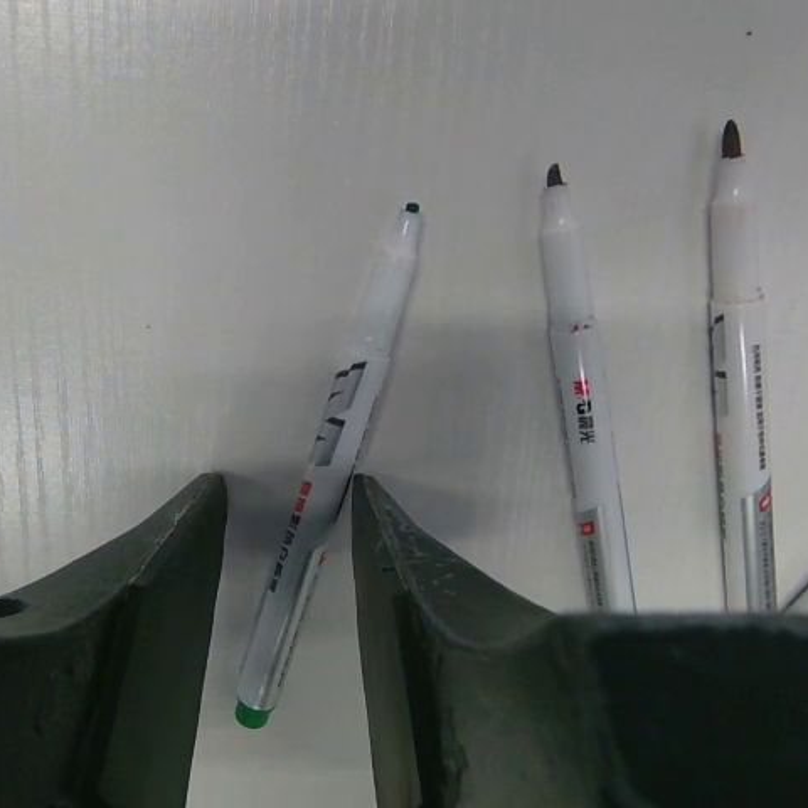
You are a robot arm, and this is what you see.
To grasp the green-ended pen at x=324, y=489, the gripper must open about 1.0cm.
The green-ended pen at x=324, y=489 has a depth from the camera of 15.0cm.
